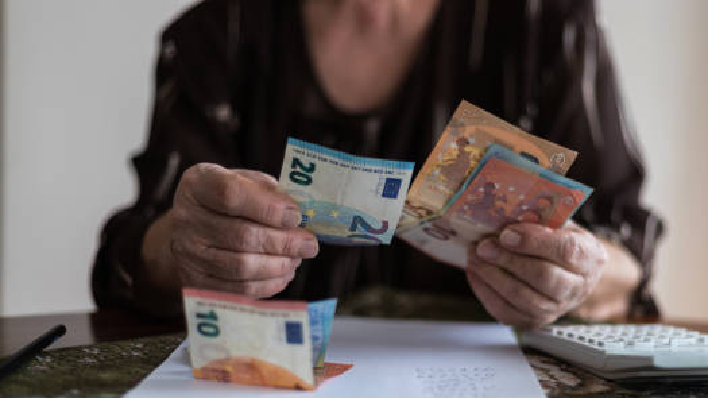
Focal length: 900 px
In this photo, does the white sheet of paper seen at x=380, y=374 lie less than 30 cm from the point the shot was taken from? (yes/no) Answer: No
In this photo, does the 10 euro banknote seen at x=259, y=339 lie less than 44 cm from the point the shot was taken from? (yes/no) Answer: No
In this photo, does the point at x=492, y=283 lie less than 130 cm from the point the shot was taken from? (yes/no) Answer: Yes
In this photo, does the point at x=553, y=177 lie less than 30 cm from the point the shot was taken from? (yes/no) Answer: No
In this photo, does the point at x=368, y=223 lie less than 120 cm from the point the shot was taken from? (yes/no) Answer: Yes
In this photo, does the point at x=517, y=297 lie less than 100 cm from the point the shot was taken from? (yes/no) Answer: Yes
